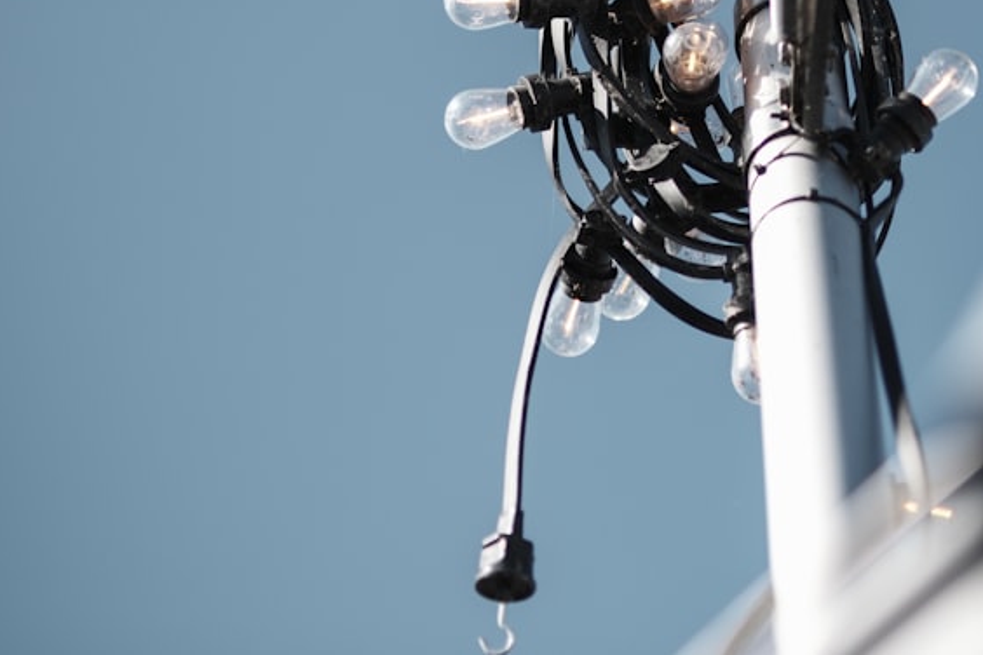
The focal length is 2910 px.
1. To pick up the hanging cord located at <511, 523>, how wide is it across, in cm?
about 1.3 cm
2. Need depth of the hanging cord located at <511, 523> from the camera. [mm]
about 2121 mm
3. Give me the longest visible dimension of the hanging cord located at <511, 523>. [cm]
about 29.0 cm
